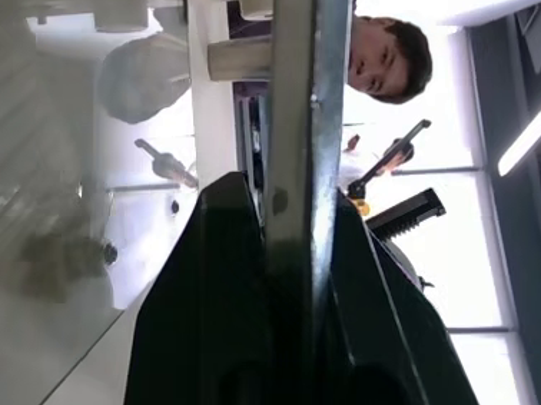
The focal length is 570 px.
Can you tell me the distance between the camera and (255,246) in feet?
0.234

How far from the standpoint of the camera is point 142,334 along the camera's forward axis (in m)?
0.064

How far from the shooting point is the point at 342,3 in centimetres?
6.0

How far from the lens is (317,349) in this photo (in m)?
0.065

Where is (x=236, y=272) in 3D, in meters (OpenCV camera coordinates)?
(-0.004, 0.008, 0.067)

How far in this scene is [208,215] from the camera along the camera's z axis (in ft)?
0.254

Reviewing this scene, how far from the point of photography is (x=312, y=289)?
2.53 inches

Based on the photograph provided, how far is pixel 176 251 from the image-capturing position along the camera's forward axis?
7.4 cm

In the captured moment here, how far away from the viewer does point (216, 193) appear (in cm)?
8.3

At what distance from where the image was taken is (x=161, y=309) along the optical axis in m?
0.066

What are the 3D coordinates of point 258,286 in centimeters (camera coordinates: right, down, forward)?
(-0.2, 1.0, 6.6)
